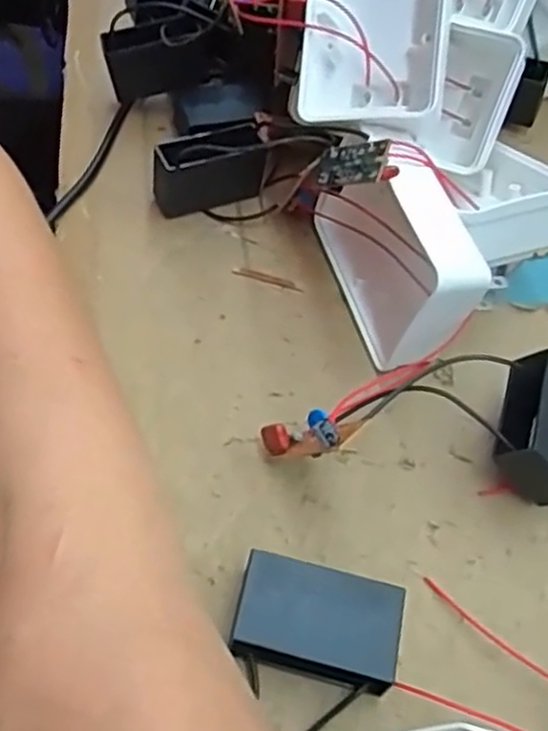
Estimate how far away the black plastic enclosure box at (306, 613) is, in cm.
21.7
